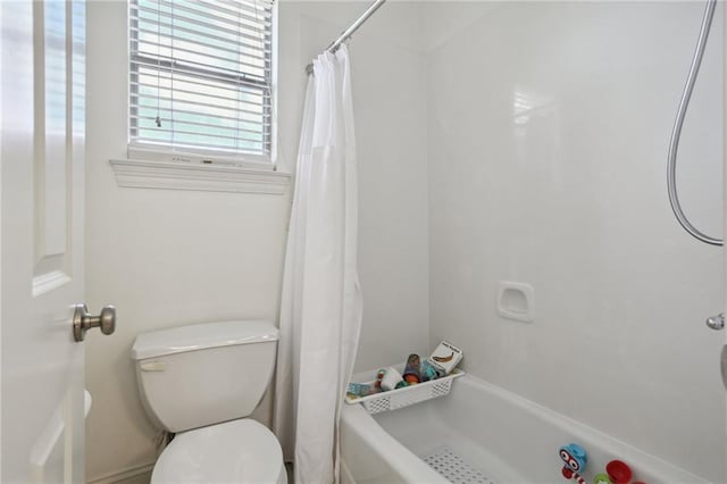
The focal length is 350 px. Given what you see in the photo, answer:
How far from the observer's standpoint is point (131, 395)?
4.51 feet

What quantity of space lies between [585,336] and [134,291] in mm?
1722

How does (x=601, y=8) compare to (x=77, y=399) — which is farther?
(x=601, y=8)

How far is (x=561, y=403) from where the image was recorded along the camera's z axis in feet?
4.49

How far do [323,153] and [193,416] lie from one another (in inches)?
43.0

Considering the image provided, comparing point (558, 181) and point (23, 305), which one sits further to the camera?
point (558, 181)

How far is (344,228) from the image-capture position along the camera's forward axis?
143 centimetres

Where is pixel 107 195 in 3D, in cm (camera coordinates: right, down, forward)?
(-96, -17, 132)

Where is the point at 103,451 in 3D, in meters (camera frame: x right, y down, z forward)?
(-0.99, 0.80, 1.34)

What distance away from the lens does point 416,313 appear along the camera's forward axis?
2.00 metres

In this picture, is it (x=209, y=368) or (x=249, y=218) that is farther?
(x=249, y=218)

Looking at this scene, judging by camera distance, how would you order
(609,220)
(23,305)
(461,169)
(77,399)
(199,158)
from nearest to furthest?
(23,305) → (77,399) → (609,220) → (199,158) → (461,169)

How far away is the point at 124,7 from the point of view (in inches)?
53.4

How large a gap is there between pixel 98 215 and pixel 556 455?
1.92 metres

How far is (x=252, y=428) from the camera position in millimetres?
1243

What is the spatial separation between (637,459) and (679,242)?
0.70 m

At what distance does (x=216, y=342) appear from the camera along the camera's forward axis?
4.23 feet

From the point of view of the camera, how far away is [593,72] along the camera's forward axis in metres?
1.27

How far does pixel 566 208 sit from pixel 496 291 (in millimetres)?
471

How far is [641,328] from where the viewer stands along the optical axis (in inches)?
45.6

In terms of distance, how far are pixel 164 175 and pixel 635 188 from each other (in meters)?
1.71

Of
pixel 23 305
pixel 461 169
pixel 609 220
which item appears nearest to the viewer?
pixel 23 305

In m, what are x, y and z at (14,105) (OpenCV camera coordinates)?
(-0.33, -0.13, 0.33)
